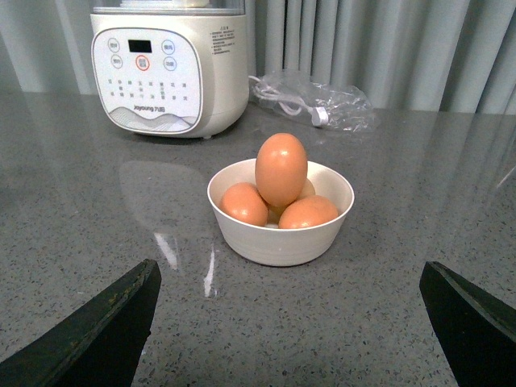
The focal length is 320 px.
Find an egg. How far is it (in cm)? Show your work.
Position in the image: (282, 161)
Edges: (281, 133), (281, 206)
Size in pixels = 206 - 133 = 73 px
Physical size: about 5.9 cm
Distance = focal length * physical size / size in pixels = 320 * 5.9 / 73 = 25.9 cm
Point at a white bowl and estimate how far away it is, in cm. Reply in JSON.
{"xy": [264, 245], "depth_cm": 23.1}
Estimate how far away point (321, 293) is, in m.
0.23
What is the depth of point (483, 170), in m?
0.41
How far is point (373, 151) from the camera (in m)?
0.46
